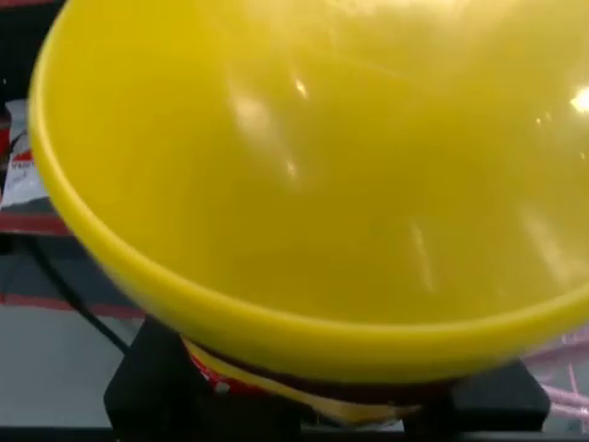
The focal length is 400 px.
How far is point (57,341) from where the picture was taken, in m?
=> Approximately 1.09 metres.
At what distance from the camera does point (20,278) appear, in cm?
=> Approximately 109 centimetres.
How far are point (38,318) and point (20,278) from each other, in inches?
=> Approximately 5 inches.
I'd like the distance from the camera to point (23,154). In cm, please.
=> Approximately 72 centimetres.
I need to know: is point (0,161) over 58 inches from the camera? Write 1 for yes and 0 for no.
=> 0
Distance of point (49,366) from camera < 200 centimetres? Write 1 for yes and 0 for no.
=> 1
